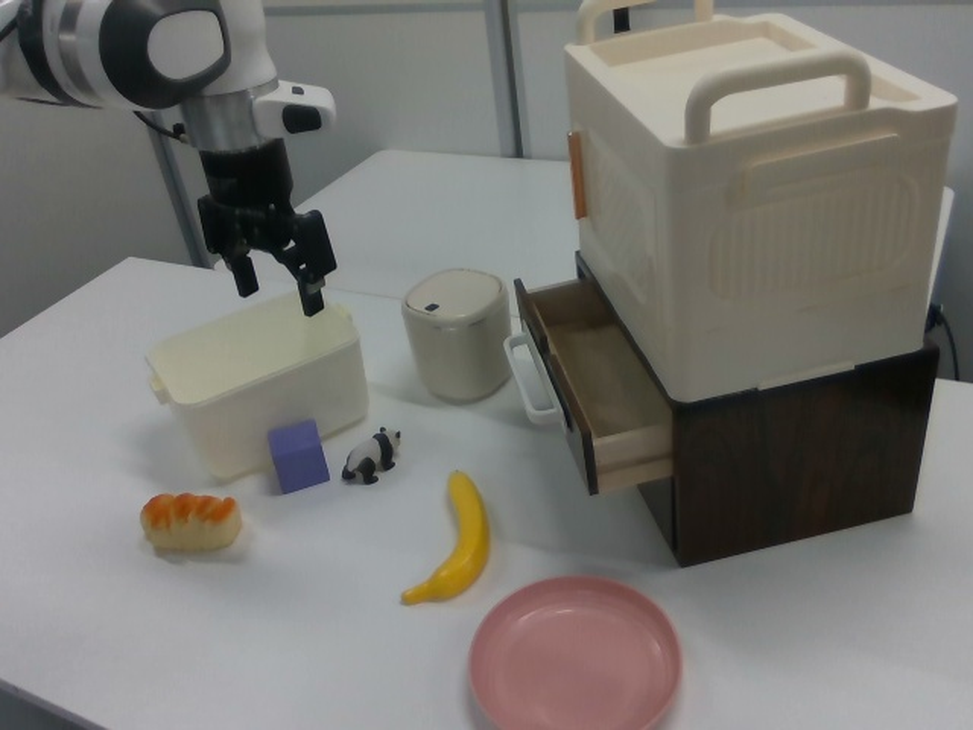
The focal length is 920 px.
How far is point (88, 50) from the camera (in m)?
0.663
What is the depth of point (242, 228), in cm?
86.0
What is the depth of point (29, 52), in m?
0.696
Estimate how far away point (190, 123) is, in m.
0.783
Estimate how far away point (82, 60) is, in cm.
67.0
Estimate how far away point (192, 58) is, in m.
0.696
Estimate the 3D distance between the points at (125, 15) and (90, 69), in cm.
4.8
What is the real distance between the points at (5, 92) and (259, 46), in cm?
19.9
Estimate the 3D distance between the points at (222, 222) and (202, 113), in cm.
15.3
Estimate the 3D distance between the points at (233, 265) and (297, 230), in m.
0.124
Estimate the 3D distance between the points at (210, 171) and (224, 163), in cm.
2.1
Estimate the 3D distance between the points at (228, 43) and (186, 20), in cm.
5.9
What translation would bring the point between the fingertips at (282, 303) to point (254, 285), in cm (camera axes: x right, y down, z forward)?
-3.3, -2.0, 2.4
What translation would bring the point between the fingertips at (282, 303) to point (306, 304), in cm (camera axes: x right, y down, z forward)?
3.2, 0.4, -4.1
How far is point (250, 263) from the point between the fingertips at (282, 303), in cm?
5.5
